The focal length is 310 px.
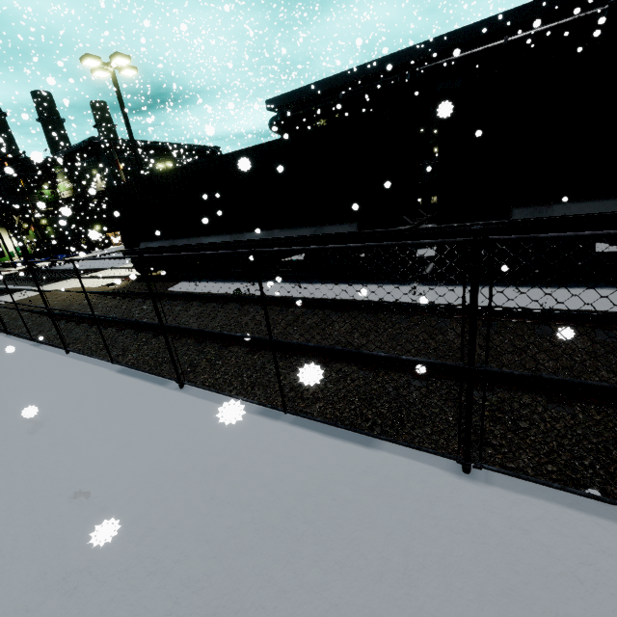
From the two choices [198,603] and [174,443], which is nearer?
[198,603]

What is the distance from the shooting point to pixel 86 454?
3.80 metres

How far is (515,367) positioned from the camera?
4.05 metres

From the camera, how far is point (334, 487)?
114 inches

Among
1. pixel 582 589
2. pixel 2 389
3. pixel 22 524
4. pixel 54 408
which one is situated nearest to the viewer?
pixel 582 589

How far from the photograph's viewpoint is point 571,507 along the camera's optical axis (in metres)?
2.46

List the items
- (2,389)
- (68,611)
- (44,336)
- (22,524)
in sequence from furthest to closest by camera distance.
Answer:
(44,336) → (2,389) → (22,524) → (68,611)

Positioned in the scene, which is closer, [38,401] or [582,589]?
[582,589]

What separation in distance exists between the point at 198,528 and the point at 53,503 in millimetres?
1682

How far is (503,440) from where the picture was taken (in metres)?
3.07

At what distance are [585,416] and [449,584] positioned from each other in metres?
2.20

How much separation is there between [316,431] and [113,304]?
9844 millimetres

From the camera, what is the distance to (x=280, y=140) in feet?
27.6

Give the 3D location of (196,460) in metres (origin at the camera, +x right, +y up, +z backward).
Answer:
(-1.26, -1.71, -3.47)

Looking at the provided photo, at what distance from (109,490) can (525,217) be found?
7.96 metres

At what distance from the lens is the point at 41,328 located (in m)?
9.11

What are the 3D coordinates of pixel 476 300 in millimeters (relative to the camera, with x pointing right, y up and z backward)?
(1256, 61, -2303)

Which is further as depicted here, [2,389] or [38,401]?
[2,389]

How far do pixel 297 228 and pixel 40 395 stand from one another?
692 cm

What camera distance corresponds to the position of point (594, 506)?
243 cm

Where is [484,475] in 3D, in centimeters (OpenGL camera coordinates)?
(161, -153, -282)

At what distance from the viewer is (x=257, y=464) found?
3287 mm

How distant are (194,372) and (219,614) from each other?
3475 millimetres
